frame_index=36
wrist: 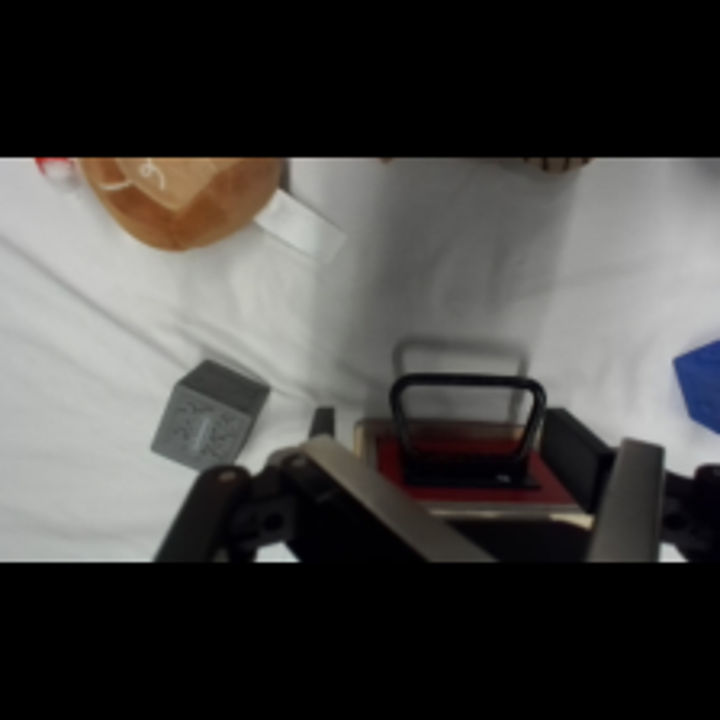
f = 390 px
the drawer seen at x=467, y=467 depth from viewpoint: 25.4cm
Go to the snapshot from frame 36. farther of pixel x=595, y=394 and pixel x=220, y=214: pixel x=595, y=394
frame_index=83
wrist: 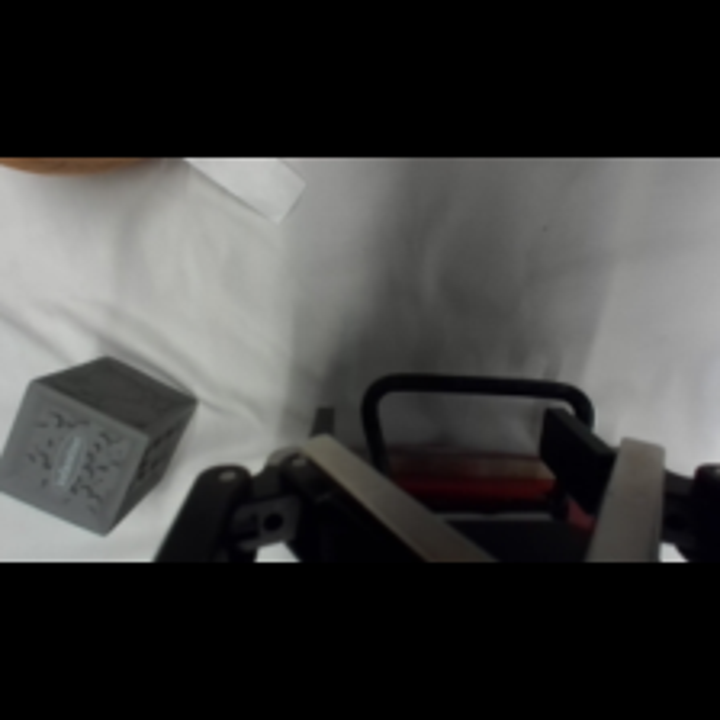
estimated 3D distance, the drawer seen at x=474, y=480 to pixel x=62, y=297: 24.1cm
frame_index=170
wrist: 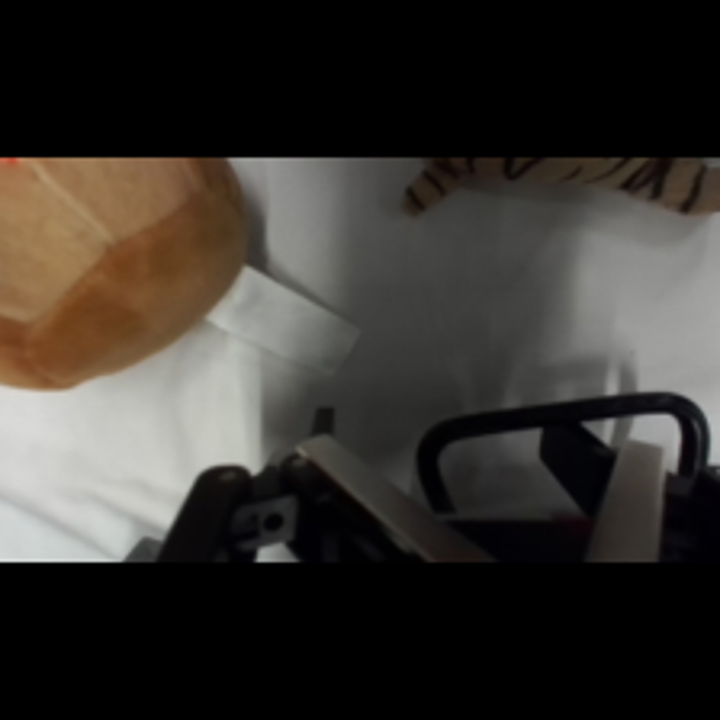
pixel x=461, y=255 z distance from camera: 16.9cm
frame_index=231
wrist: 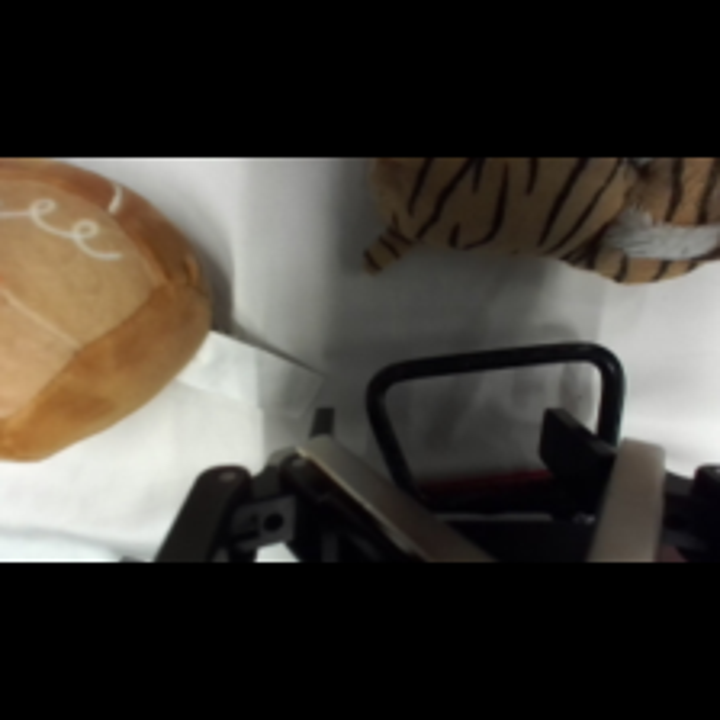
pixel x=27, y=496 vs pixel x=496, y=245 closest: pixel x=496, y=245
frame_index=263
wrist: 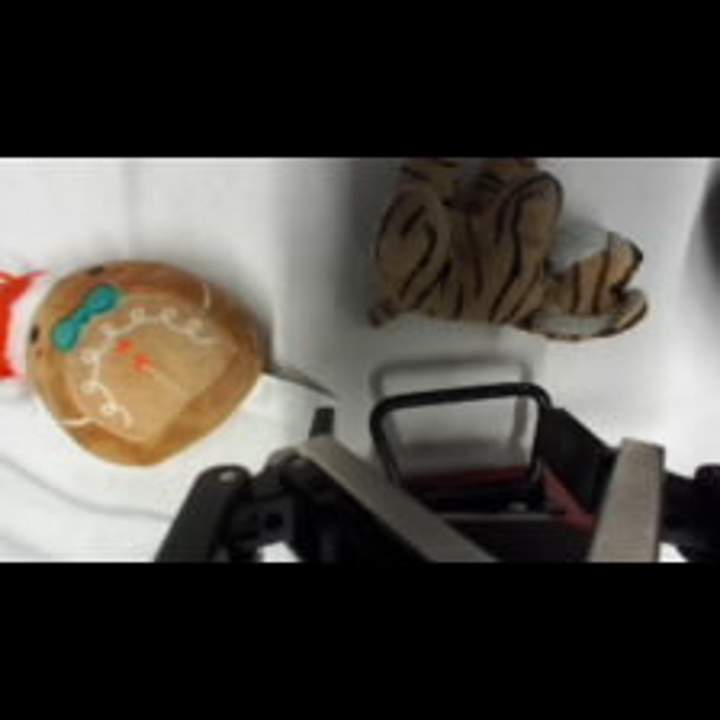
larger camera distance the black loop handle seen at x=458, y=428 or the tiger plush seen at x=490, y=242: the black loop handle
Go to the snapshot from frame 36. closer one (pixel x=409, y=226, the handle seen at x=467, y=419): pixel x=409, y=226
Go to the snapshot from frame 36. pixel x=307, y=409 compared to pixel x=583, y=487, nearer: pixel x=583, y=487
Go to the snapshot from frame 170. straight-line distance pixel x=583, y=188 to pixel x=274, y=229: 13.2cm
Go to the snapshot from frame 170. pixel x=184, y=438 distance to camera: 17.8cm
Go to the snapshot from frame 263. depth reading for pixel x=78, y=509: 26.4cm
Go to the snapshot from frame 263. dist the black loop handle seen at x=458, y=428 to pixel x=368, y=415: 6.0cm
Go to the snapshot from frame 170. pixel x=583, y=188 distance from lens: 16.5cm
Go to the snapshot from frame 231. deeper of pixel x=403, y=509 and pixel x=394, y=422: pixel x=394, y=422
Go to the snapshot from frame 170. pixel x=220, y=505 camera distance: 8.8cm
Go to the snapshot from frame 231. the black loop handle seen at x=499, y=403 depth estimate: 19.1cm
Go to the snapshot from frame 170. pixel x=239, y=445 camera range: 17.9cm
